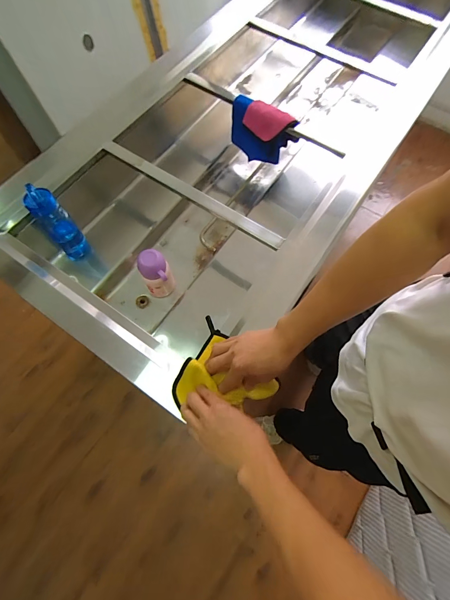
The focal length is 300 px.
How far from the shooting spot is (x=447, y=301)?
34.2cm

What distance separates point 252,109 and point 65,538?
164.2 cm

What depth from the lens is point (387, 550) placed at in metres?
0.940

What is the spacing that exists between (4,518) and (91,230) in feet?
3.996

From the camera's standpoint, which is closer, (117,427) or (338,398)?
(338,398)

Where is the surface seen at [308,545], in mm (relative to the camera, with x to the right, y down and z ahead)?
(83, 243, 298)

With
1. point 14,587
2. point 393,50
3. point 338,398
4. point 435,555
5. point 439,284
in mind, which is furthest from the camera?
point 393,50

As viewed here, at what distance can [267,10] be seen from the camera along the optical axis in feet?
3.566

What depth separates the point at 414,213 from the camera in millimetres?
320

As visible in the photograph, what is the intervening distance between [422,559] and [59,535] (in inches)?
49.53

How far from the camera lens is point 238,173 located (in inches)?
41.41

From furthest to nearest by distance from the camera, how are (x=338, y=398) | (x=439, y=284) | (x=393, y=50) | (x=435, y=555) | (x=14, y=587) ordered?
(x=393, y=50), (x=14, y=587), (x=435, y=555), (x=338, y=398), (x=439, y=284)

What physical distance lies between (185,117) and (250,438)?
1007 millimetres

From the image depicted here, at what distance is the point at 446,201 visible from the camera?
302 mm

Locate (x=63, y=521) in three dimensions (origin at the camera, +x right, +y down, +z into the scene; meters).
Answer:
(-0.636, 0.875, 1.187)

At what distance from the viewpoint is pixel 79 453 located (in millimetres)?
1259

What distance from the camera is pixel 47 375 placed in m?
1.362

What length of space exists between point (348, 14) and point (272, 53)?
1.659 ft

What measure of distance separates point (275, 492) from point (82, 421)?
3.949 ft

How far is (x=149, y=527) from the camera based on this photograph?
1.183m

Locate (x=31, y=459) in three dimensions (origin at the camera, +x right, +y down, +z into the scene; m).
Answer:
(-0.834, 0.689, 1.296)
